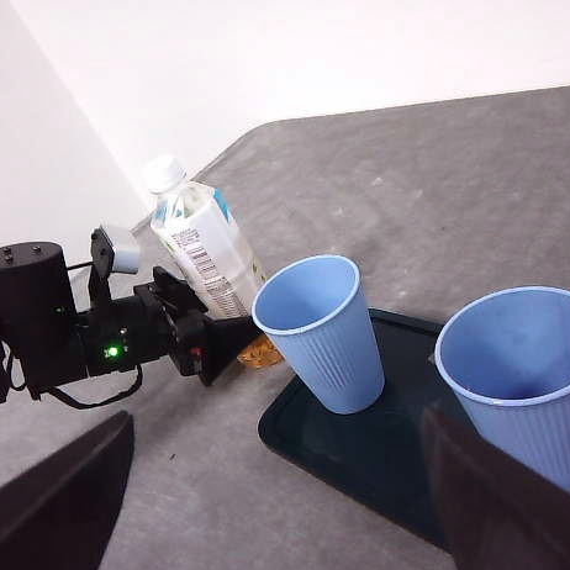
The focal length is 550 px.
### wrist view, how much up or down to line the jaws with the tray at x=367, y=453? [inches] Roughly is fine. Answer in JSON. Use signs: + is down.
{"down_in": 7}

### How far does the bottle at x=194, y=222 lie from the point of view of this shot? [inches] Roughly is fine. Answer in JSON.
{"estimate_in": 16}

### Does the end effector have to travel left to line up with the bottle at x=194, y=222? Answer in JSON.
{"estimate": true}

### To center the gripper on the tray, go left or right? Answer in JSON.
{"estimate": "right"}

